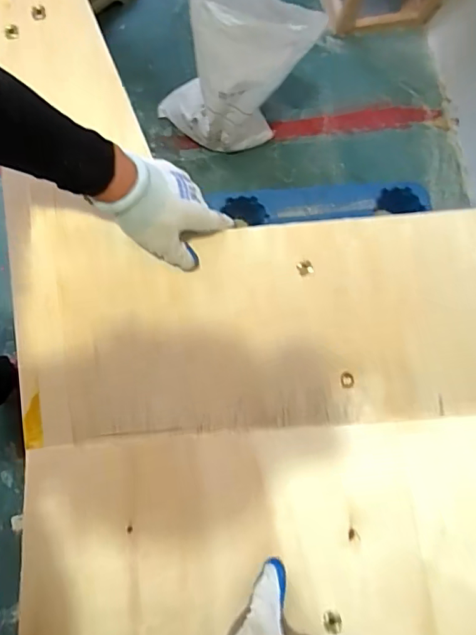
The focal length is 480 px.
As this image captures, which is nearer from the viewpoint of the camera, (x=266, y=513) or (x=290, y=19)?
(x=266, y=513)

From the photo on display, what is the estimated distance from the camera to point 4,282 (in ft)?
4.146

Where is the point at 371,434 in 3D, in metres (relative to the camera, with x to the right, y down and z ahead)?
(0.137, 0.117, 0.555)

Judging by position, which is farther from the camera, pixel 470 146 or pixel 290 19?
pixel 470 146

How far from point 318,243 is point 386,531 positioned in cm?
29.6

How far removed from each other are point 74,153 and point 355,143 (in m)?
1.226

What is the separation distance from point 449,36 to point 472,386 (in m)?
1.278

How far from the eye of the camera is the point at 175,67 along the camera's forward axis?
1357 millimetres

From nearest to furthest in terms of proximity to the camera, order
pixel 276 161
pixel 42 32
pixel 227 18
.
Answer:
pixel 42 32
pixel 227 18
pixel 276 161

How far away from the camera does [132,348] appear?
536 mm

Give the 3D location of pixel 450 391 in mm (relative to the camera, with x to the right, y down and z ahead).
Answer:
(223, 71, 562)

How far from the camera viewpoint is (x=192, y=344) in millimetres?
544

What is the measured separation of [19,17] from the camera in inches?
18.93

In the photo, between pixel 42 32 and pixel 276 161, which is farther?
pixel 276 161

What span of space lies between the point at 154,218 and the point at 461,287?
0.352m

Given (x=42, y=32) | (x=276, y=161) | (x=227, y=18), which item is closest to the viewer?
(x=42, y=32)

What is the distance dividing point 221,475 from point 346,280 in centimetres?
25.0

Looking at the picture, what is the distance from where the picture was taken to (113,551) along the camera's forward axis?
20.42 inches

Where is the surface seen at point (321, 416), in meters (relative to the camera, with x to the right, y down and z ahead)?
(0.086, 0.100, 0.557)

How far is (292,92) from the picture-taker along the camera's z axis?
137.7 centimetres

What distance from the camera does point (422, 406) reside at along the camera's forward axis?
0.559 m

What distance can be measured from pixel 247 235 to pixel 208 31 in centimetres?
69.7

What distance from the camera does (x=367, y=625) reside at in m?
0.522
